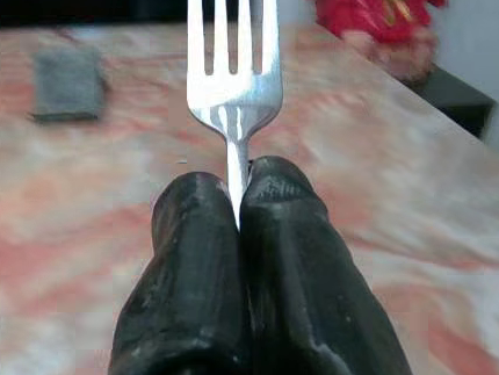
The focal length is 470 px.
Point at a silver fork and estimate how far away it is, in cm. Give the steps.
Pixel: (238, 102)
Edge pixels: (188, 102), (282, 102)
Size in the image = 282 - 188 = 94 px
Actual size ≈ 2.3 cm
Depth = focal length · actual size / size in the image = 470 · 2.3 / 94 = 11.5 cm
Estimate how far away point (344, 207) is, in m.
0.329
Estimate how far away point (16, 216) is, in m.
0.310
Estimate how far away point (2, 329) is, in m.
0.235
